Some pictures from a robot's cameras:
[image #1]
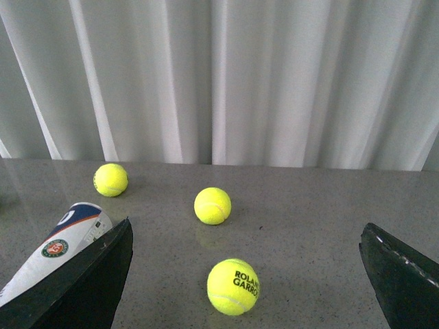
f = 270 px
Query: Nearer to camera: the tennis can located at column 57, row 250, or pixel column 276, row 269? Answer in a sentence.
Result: That would be the tennis can located at column 57, row 250.
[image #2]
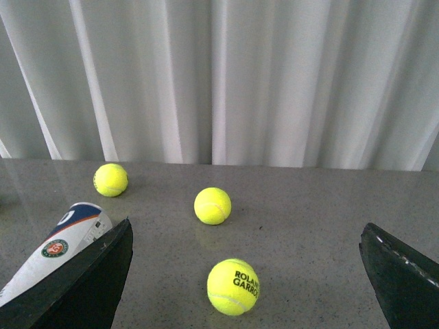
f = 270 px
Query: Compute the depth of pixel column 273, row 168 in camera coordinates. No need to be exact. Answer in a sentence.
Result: I'd estimate 70cm.
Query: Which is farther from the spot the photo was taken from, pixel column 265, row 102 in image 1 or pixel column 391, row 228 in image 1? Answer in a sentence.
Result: That would be pixel column 265, row 102 in image 1.
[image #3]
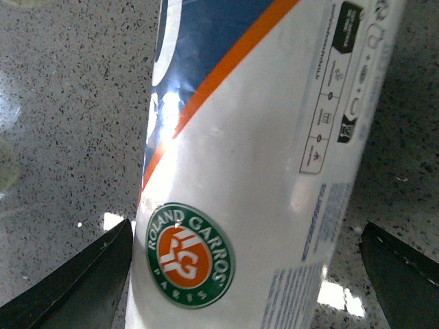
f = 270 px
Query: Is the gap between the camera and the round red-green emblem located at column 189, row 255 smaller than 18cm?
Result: Yes.
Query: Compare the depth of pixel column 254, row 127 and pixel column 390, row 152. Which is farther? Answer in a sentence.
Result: It would be pixel column 390, row 152.
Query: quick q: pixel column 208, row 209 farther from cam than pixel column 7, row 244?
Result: No.
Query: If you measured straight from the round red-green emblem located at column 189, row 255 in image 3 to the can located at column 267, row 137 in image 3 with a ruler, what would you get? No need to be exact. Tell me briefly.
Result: Just about 4cm.
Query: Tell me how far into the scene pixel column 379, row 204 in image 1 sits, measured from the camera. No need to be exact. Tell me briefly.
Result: 58cm from the camera.
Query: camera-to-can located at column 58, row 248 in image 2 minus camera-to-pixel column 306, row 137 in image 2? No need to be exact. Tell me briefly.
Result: Approximately -30cm.
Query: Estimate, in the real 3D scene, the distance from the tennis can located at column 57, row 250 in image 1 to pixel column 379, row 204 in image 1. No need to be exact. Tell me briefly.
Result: Around 60cm, point to point.
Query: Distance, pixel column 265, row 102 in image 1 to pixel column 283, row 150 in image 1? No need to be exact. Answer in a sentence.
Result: It's about 13cm.
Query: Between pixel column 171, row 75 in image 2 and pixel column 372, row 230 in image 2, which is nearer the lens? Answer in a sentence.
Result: Pixel column 372, row 230 in image 2 is nearer the lens.
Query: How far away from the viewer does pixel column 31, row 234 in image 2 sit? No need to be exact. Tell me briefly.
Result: Roughly 48cm.
